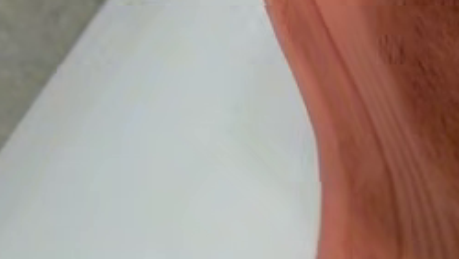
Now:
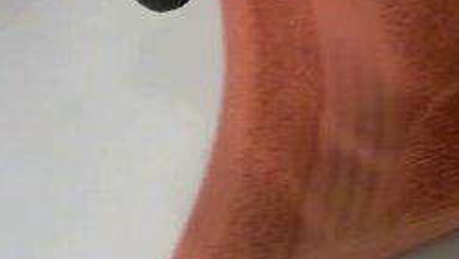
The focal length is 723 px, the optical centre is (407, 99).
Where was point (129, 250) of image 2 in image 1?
out of view
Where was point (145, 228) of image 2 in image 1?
out of view
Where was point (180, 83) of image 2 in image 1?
[275, 170]
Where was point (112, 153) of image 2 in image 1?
[232, 250]
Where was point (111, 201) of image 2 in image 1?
out of view
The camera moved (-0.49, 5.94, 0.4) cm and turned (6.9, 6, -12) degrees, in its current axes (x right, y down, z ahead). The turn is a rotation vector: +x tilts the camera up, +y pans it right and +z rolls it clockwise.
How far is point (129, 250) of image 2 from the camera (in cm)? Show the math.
Match in image 1: out of view, so can't triangulate
Depth by eye ≈ 23.5 cm
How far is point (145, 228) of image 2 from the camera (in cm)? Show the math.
Match in image 1: out of view, so can't triangulate
Depth by eye ≈ 24.0 cm
